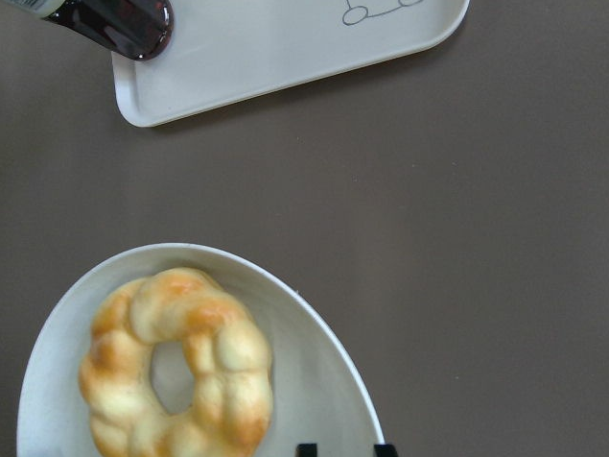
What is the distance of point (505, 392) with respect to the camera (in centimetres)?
28.3

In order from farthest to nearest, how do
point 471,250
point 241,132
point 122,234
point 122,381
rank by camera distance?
1. point 122,234
2. point 241,132
3. point 471,250
4. point 122,381

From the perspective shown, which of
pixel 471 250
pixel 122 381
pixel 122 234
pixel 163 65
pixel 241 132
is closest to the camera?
pixel 122 381

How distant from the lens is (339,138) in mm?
328

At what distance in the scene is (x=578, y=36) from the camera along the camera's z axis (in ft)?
0.862

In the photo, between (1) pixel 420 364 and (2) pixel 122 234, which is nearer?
(1) pixel 420 364

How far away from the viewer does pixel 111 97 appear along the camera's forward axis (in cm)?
42.3

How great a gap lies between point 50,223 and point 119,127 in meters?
0.134

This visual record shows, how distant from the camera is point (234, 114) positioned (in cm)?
36.6

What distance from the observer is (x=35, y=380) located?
21.0cm

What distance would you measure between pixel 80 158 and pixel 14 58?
0.506ft

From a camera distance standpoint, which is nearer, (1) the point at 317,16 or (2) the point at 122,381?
(2) the point at 122,381

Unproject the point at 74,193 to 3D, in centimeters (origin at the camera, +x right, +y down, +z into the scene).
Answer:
(-23.1, -3.5, 44.6)

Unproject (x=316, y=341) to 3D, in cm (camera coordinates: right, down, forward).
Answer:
(0.5, 4.4, 17.4)

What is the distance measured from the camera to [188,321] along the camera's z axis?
0.558ft

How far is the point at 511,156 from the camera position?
280 mm

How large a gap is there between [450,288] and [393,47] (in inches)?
6.67

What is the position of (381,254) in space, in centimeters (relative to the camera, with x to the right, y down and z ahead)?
(5.5, 1.9, 31.6)

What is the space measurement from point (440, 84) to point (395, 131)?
0.138ft

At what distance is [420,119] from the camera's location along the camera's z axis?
30.3 cm

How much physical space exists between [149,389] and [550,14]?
303 millimetres

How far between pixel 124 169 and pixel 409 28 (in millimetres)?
280
